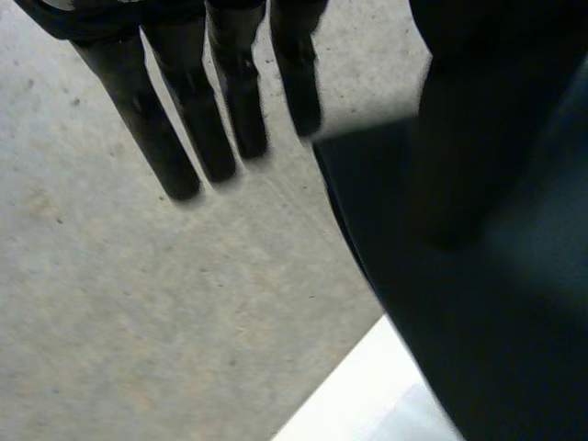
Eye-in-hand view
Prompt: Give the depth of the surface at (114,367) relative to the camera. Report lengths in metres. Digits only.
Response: 0.424

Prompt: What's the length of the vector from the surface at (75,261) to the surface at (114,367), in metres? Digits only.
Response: 0.136

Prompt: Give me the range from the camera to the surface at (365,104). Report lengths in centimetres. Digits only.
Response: 55.6

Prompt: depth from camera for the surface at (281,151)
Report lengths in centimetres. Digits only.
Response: 51.5

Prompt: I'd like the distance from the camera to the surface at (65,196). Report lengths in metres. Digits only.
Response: 0.448

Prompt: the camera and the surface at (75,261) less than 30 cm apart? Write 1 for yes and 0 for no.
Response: 0

